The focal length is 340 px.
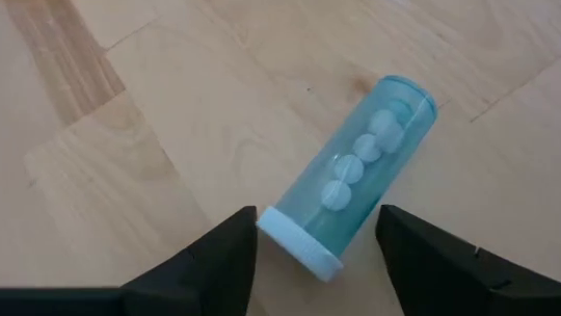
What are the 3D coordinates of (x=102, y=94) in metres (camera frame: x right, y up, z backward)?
(-0.069, 0.025, -0.130)

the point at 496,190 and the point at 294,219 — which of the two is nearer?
the point at 294,219

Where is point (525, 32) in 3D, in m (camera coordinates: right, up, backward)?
(0.094, 0.048, -0.126)

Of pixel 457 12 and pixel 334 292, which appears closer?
pixel 334 292

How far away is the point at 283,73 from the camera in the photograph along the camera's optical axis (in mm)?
128

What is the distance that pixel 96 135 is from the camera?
0.411 ft

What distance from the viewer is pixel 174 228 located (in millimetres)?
114

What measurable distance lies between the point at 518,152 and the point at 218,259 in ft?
0.352

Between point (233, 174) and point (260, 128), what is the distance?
19 mm

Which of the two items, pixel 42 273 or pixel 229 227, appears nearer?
pixel 229 227

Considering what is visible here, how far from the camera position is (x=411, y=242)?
83 millimetres

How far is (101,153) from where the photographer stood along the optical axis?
12.3 centimetres

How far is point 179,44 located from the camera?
0.440 ft

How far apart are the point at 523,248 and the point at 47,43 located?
19.2 centimetres

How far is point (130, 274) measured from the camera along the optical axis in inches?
4.35

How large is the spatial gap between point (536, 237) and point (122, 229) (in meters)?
0.137

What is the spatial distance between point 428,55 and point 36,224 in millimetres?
154

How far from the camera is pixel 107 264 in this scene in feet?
0.367

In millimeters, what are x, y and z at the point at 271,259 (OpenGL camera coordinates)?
(-3, -33, -109)

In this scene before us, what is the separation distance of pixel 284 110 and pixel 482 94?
7.3cm

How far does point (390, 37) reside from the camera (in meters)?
0.129
